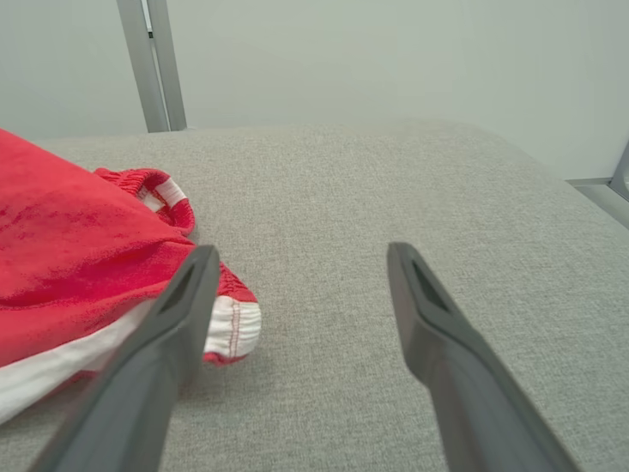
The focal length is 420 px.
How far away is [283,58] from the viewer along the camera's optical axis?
2.417 feet

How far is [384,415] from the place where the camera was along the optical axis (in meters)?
0.196

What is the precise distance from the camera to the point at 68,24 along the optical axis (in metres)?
0.637

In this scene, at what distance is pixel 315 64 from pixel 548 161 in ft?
1.856

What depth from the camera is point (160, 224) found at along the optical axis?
187mm

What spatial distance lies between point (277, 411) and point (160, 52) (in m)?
0.685

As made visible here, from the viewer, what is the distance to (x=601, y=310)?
0.835ft

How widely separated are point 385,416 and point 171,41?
2.302 feet

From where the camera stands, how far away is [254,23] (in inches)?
27.46

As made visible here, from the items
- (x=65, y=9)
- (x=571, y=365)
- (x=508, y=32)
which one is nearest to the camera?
(x=571, y=365)

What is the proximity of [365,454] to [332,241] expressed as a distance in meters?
0.139

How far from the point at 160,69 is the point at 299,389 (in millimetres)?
680

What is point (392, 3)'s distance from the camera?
0.713 metres

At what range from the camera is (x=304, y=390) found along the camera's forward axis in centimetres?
20.3

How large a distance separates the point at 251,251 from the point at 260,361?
84mm

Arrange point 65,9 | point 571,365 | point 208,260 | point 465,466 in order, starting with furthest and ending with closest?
point 65,9
point 571,365
point 208,260
point 465,466

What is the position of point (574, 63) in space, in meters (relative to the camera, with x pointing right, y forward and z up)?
(0.499, 0.822, 0.332)

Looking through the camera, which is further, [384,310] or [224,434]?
[384,310]

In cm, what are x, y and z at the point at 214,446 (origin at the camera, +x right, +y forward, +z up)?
(-4.3, 18.2, -9.1)

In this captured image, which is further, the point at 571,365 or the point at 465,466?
the point at 571,365

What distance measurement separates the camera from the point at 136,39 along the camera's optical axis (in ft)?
2.204

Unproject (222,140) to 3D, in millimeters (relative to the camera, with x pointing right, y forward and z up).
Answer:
(-96, 434, 100)
